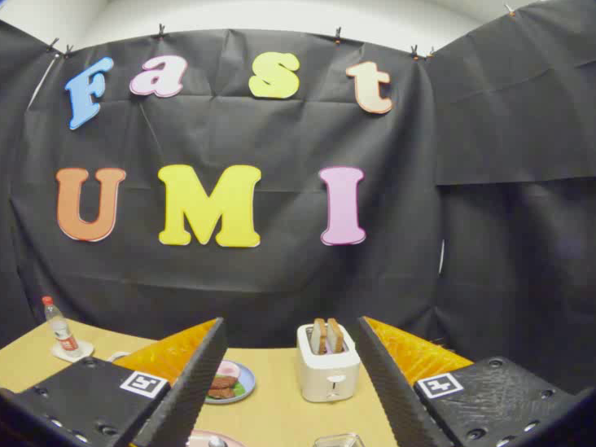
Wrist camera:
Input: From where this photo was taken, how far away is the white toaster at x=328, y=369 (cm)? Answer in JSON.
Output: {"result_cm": 44.8}
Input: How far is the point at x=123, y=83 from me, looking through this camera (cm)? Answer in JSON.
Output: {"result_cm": 73.7}
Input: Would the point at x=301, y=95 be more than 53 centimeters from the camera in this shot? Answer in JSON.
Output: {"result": true}
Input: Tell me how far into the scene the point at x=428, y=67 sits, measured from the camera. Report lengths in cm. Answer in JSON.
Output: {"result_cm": 89.9}
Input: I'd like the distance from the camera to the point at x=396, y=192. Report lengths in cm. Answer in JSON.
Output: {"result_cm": 92.8}
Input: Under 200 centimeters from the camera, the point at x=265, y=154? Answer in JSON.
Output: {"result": true}
